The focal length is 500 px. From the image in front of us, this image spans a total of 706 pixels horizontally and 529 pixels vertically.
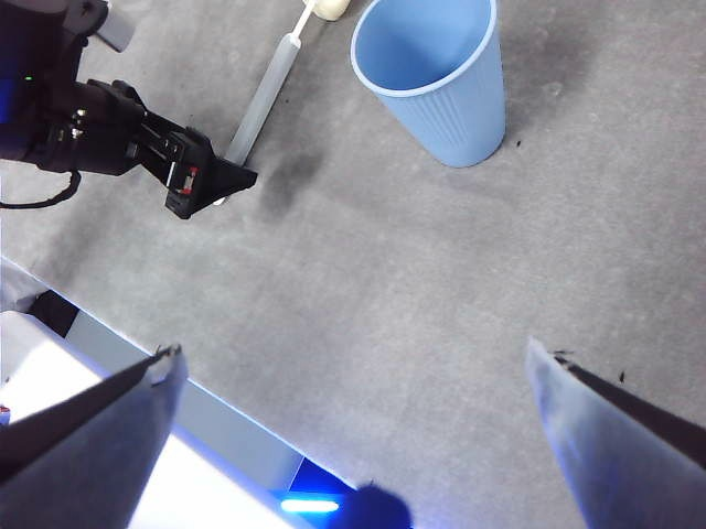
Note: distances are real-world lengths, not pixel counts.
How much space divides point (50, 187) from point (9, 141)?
0.303 meters

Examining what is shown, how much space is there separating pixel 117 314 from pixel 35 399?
0.113 m

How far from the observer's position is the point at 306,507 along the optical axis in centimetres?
8.3

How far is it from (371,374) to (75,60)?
26.8 cm

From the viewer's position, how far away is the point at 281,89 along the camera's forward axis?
454 mm

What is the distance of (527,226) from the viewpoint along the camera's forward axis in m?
0.323

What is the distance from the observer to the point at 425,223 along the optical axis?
1.162 feet

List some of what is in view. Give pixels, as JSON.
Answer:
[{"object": "cup", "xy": [436, 77]}]

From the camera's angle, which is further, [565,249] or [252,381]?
[252,381]

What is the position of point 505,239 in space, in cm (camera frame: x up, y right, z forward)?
(1.5, 9.4, 32.6)

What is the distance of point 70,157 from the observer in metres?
0.317

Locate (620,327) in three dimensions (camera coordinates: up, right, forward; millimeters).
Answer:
(-37, 146, 283)

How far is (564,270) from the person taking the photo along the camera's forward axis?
0.305 m

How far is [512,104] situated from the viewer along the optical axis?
1.162 feet

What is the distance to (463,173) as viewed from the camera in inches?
13.91

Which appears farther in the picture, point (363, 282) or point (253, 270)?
point (253, 270)

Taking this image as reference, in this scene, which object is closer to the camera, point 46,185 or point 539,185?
point 539,185

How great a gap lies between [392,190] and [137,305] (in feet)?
0.827
